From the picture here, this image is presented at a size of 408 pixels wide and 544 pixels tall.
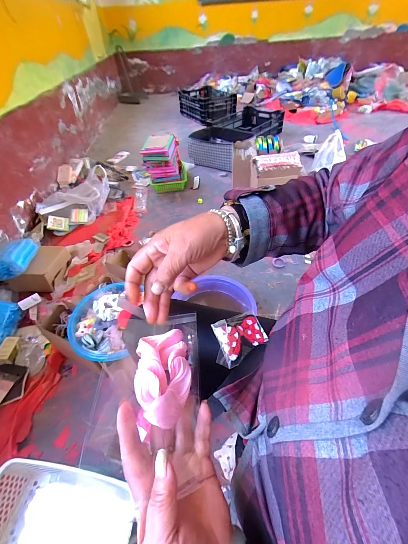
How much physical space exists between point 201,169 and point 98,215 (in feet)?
2.737

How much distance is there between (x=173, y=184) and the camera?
1.650m

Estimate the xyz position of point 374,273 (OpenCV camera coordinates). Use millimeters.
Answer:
(142, 2, 208)

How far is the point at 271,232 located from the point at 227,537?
0.295 meters

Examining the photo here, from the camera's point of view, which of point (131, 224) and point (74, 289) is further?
point (131, 224)

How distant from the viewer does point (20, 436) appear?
0.664m

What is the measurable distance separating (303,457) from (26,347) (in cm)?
95.6

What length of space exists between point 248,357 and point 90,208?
143.1 cm

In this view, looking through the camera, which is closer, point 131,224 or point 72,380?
point 72,380

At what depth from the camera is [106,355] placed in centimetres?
57.1

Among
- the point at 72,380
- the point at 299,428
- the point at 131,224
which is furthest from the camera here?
the point at 131,224

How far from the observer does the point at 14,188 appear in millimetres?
1310

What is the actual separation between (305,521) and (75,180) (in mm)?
2152

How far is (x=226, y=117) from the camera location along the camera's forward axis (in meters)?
2.466

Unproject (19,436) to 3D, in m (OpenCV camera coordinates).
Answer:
(-0.492, 0.437, 0.664)

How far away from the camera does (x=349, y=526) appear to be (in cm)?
13.6

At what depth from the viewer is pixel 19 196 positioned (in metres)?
1.344

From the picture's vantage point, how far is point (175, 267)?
25.9 cm

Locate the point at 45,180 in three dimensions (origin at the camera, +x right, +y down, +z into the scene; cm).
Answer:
(-102.7, -59.0, 161.0)

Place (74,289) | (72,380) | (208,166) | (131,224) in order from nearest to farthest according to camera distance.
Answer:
(72,380) < (74,289) < (131,224) < (208,166)

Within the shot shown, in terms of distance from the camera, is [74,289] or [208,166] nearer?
[74,289]

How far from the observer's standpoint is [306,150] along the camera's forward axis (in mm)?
2017

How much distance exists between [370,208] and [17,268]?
1109 mm
